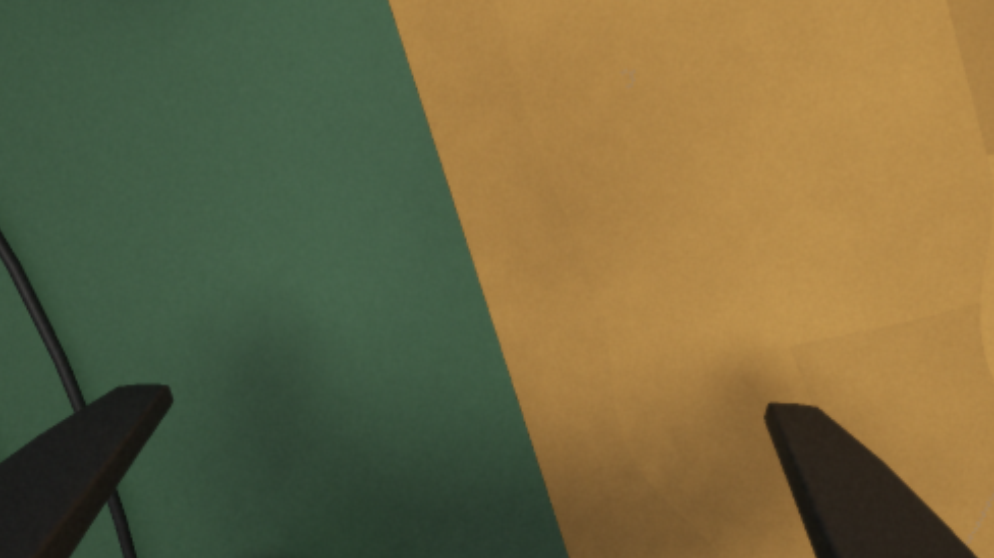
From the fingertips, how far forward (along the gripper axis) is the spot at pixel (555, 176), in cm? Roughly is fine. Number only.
5
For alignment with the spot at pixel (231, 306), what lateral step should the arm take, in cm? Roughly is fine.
left by 6
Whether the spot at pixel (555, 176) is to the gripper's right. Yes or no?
Yes.
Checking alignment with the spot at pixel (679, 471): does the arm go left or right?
right
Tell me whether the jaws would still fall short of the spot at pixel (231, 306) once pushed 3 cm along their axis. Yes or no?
Yes.
